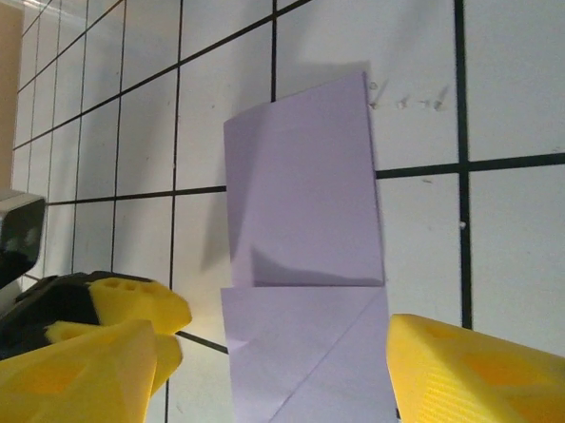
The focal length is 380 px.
[request] Does reaching the paper at pixel x=303, y=196 mean moving the hand left or right?
[reply] right
[request] How far in front of the tool tip does the paper at pixel x=303, y=196 sit along the tool axis, ignoring sideways offset? Report lengths in cm.
[reply] 11cm
